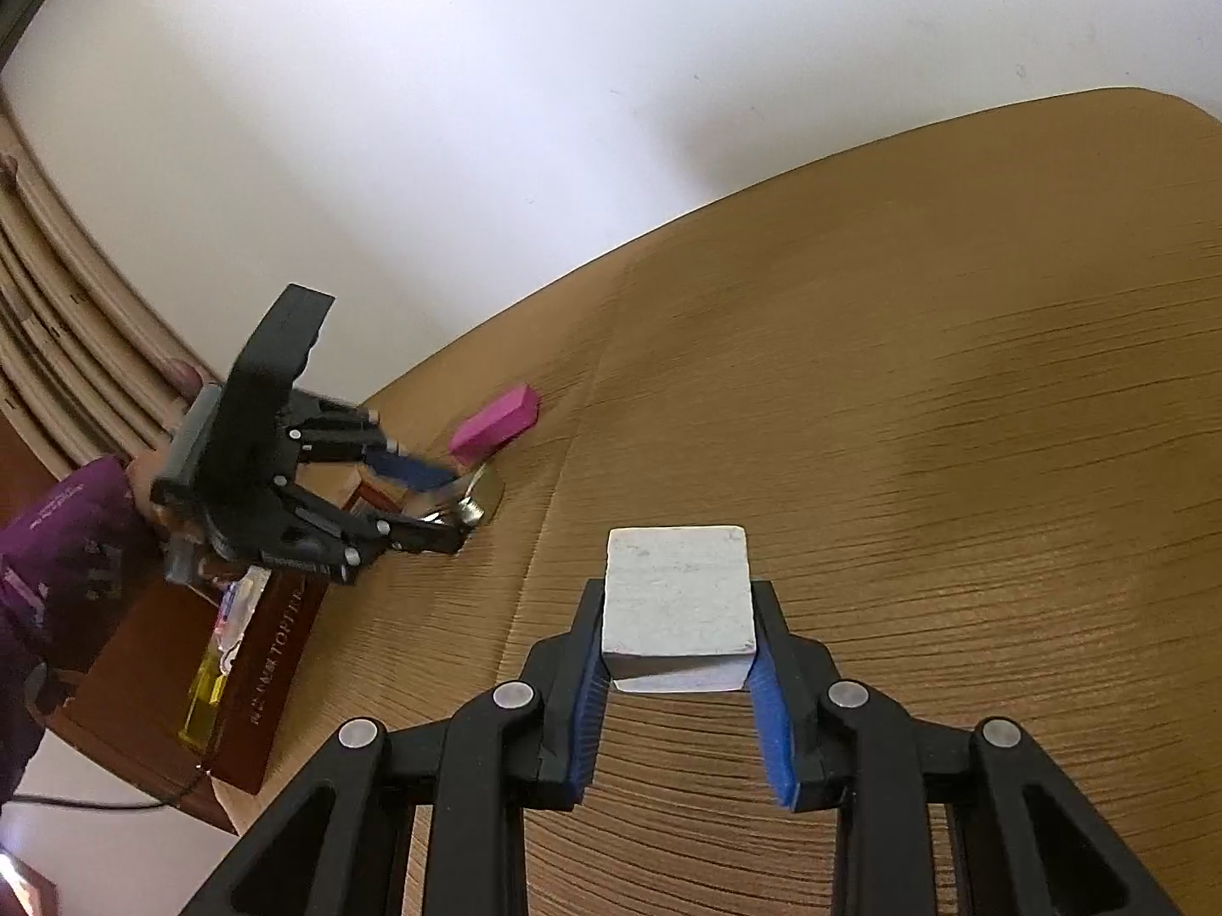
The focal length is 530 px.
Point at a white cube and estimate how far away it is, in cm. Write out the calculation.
Pixel: (678, 589)
Edge pixels: (676, 527), (680, 693)
Size in pixels = √((680 - 676)² + (693 - 527)²) = 166 px
Actual size ≈ 3.6 cm
Depth = focal length × actual size / size in pixels = 530 × 3.6 / 166 = 11.5 cm
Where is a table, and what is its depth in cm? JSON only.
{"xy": [1061, 410], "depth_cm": 14.0}
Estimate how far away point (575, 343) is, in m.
0.371
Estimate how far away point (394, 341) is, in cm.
66.9
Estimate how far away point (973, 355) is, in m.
0.175
